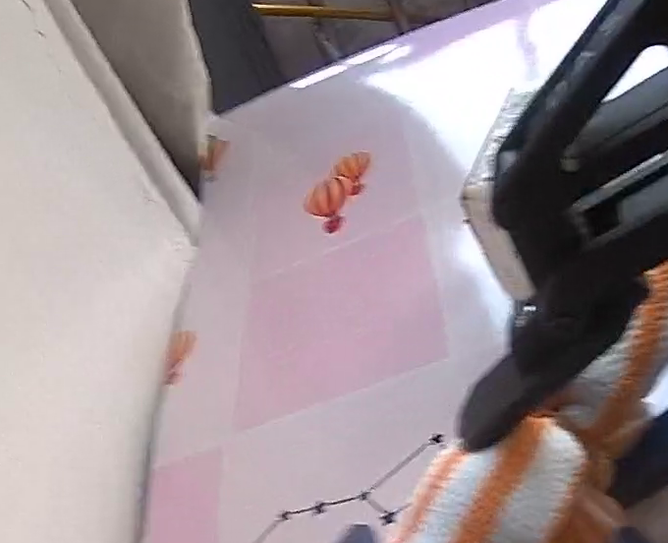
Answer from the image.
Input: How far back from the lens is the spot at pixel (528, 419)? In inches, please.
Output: 6.2
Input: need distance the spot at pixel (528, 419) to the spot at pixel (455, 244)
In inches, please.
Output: 6.7
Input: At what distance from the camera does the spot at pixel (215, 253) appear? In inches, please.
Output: 16.5
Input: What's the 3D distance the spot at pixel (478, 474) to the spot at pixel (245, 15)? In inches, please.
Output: 30.2
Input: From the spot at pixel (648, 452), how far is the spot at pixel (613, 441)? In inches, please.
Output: 0.4
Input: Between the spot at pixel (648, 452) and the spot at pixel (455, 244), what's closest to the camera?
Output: spot at pixel (648, 452)
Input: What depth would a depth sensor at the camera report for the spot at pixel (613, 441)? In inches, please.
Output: 6.5
